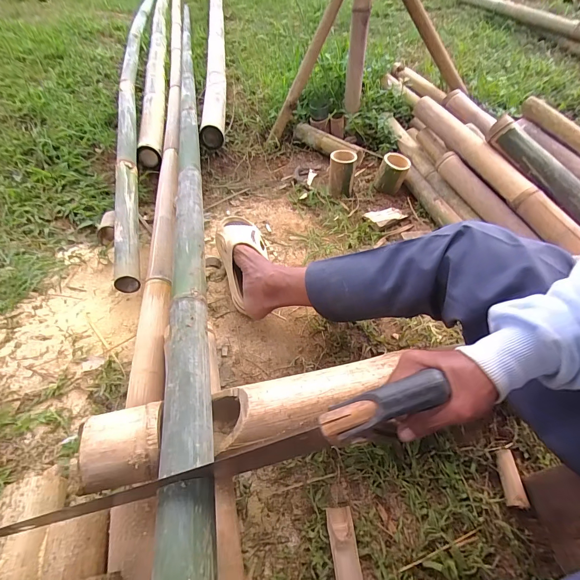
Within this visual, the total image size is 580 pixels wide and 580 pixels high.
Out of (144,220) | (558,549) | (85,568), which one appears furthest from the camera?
(144,220)

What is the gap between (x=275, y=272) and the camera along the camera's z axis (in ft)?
2.117

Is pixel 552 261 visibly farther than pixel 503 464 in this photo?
No

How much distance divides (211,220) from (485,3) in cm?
189.0

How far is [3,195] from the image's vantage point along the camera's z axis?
3.218 ft

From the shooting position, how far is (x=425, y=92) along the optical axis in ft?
3.840

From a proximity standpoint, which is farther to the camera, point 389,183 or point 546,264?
point 389,183

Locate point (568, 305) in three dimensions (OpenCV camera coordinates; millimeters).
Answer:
(265, 14, 312)

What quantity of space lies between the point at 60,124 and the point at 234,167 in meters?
0.663

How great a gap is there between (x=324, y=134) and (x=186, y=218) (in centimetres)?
69.7

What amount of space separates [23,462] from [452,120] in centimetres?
120.3

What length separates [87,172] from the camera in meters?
1.087

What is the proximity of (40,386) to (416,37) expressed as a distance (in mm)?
1805

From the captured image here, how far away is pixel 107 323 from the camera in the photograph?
0.697 meters

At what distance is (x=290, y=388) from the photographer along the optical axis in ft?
1.479

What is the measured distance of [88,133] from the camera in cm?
118.9

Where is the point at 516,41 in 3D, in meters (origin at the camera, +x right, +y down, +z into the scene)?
(0.994, -1.091, 1.437)

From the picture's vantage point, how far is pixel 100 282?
0.773 m

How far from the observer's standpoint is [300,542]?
0.469 meters

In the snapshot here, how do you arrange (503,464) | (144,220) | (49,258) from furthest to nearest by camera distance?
1. (144,220)
2. (49,258)
3. (503,464)

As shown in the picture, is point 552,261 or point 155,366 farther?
point 155,366

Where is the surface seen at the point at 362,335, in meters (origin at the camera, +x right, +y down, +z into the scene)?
(0.156, 0.098, 0.704)

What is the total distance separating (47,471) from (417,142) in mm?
1215
